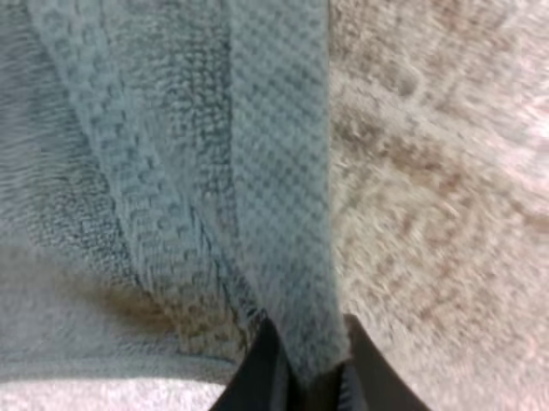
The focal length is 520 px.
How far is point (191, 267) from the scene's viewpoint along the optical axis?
14.0 centimetres

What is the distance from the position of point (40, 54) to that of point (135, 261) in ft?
0.199

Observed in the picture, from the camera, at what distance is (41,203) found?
15.1 cm

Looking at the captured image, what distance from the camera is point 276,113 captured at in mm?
121

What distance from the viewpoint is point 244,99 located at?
124 mm

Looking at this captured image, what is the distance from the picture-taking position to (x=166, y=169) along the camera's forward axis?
0.138 metres

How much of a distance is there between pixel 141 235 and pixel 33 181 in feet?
0.118

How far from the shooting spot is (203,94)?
0.131m

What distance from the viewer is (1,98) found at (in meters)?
0.145

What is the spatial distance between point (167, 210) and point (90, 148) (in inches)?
1.14

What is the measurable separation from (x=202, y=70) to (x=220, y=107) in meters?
0.011

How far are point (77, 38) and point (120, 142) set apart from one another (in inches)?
1.10

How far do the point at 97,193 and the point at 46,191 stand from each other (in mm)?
15

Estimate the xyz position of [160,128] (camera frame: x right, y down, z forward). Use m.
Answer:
(-0.031, -0.022, 0.136)

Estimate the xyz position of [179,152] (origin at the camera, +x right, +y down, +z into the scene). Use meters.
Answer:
(-0.026, -0.016, 0.135)

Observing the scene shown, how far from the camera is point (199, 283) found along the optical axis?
0.461 feet

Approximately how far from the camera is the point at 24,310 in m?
0.160

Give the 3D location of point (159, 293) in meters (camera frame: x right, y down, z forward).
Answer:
(-0.034, 0.022, 0.146)
